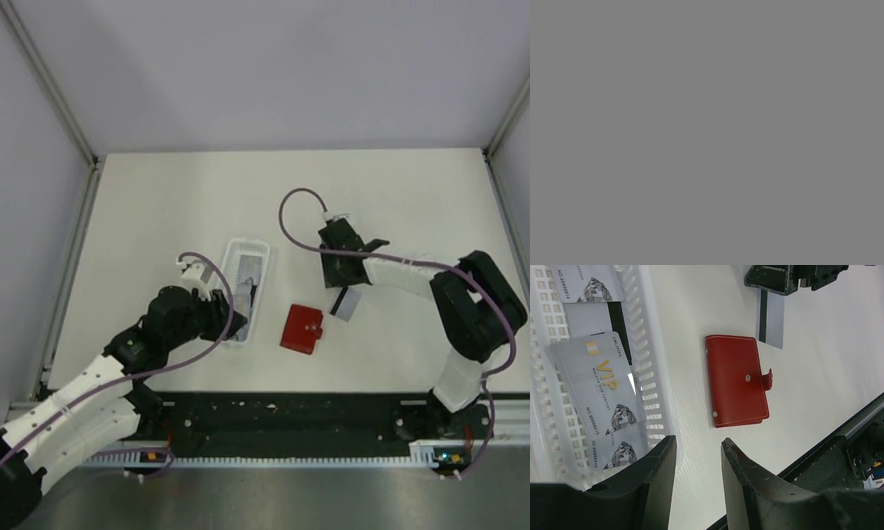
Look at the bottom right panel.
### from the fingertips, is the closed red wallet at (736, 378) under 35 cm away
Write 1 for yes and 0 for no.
1

